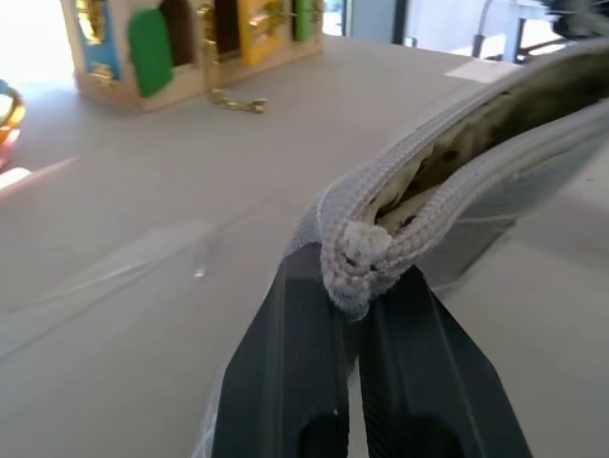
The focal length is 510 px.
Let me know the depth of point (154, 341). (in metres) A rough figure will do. The camera sees point (154, 341) at a depth of 0.22 m.
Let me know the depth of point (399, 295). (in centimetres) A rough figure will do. The estimated depth of point (399, 295) from the camera is 7 cm.
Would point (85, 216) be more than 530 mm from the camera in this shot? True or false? false
